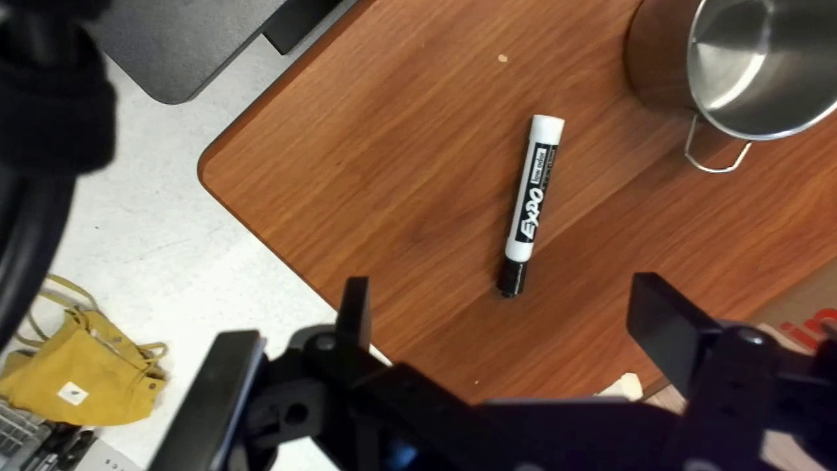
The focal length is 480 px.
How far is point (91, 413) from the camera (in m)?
1.116
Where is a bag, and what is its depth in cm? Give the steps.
Location: (99, 366)
Edge pixels: (30, 338), (154, 406)
Size in pixels = sqrt((154 - 30)**2 + (406 - 338)**2) = 141 px
Real size ~ 32.8 cm
Distance = focal length * real size / size in pixels = 480 * 32.8 / 141 = 111.7 cm
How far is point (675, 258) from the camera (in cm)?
34.3
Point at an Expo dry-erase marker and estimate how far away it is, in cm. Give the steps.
Location: (533, 179)
Edge pixels: (504, 296), (549, 115)
Size in pixels = sqrt((549 - 504)**2 + (296 - 115)**2) = 187 px
Real size ~ 12.4 cm
Distance = focal length * real size / size in pixels = 480 * 12.4 / 187 = 31.8 cm
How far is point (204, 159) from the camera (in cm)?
29.8
